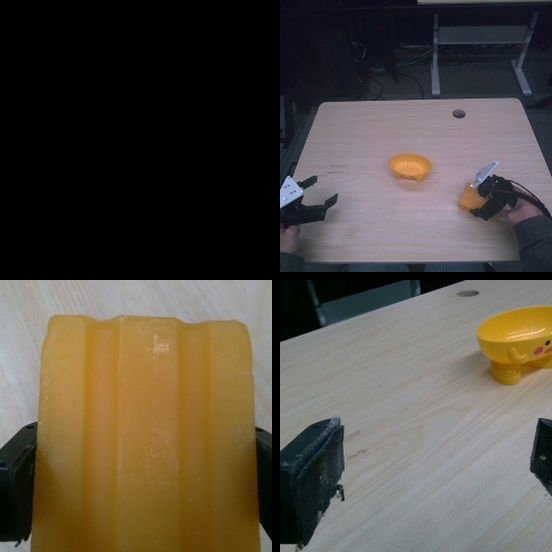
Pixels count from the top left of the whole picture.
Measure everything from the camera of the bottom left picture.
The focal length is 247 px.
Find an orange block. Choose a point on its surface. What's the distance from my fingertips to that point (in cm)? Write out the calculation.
Where the fingertips would meet: at (134, 430), depth ≈ 11.2 cm
Orange block: at (145, 433), depth ≈ 7.3 cm
Forward = object depth - fingertip depth = 7.3 - 11.2 = -3.9 cm
Right of the fingertips ≈ 0.0 cm
Down from the fingertips ≈ -0.1 cm
Straight-line distance = √(forward² + right² + down²) = √((-3.9)² + 0.0² + (-0.1)²) = 3.9 cm
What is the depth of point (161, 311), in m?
0.130
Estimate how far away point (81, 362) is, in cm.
7.7
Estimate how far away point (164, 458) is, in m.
0.073
